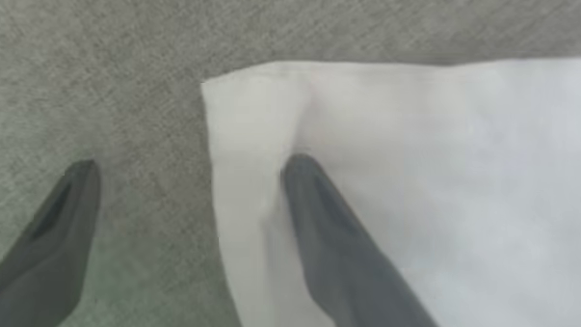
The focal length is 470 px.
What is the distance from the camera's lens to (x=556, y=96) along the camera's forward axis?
0.374 ft

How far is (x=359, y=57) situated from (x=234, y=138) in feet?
0.11

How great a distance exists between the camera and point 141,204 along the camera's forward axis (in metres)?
0.11

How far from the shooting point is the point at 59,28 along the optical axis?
0.342 ft

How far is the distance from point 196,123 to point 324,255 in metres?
0.04

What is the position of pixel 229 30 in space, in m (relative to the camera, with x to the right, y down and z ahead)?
(-0.014, -0.031, 0.107)

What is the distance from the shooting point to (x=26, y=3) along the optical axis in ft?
0.34

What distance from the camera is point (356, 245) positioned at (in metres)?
0.08

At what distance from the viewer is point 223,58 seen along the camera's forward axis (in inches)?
4.23

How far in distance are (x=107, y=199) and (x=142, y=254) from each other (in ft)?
0.05

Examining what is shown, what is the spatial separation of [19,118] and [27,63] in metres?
0.01

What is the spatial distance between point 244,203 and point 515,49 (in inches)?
2.79

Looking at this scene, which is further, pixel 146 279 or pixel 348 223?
pixel 146 279

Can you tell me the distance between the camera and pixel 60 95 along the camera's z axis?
4.10 inches

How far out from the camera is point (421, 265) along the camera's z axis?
0.11m

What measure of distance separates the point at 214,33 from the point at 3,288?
69mm

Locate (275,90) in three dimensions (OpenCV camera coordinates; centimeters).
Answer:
(-0.3, -1.7, 10.9)

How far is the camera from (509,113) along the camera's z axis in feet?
0.37

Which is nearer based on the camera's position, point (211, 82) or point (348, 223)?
point (348, 223)

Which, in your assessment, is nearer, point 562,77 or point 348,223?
point 348,223

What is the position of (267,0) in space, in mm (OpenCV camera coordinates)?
(-5, -38, 108)
